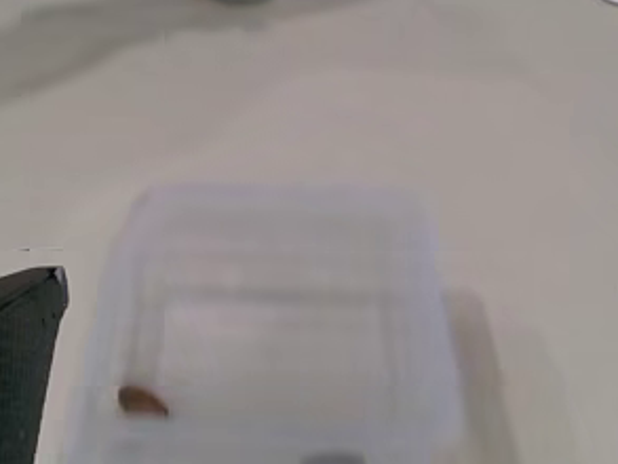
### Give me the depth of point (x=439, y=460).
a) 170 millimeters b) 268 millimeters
b

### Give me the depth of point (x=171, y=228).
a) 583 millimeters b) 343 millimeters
b

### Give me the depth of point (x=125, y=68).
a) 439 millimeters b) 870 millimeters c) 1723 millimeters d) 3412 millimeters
a

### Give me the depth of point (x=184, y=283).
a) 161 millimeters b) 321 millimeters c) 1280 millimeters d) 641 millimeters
b

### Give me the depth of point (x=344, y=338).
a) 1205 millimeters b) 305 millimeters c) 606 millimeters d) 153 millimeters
b

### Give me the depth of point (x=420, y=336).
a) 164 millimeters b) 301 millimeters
b

